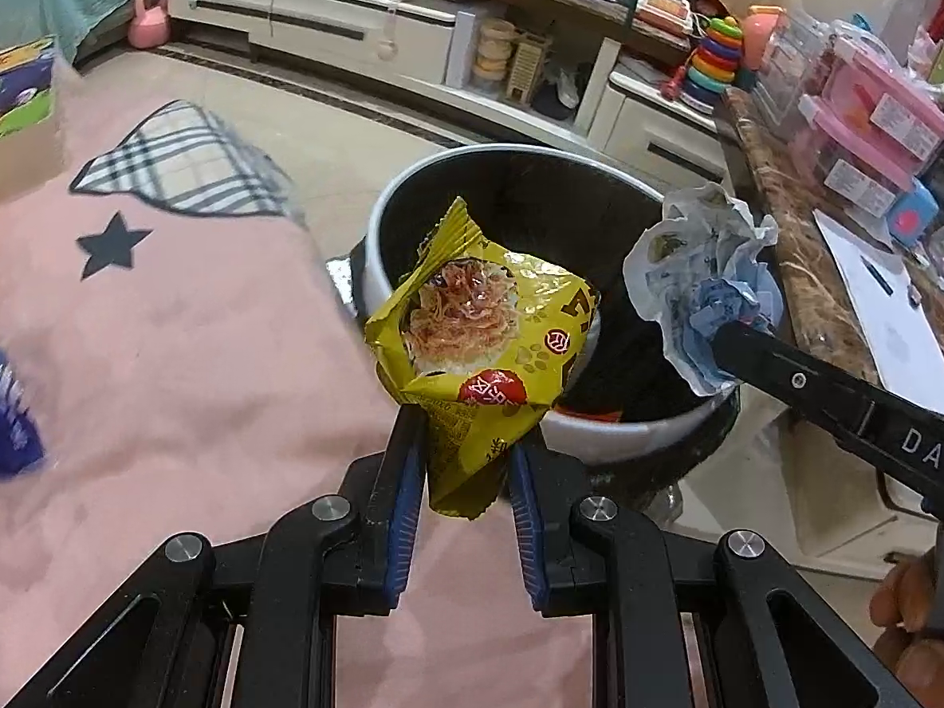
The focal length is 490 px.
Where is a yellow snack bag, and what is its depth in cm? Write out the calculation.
Pixel: (482, 334)
Edge pixels: (381, 308), (541, 416)
Span in pixels = sqrt((541 - 381)^2 + (416 - 308)^2) = 193 px
Real span: about 4.1 cm
Depth = focal length * real span / span in pixels = 490 * 4.1 / 193 = 10.4 cm
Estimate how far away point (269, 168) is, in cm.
31.5
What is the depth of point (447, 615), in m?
0.142
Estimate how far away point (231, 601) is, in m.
0.064
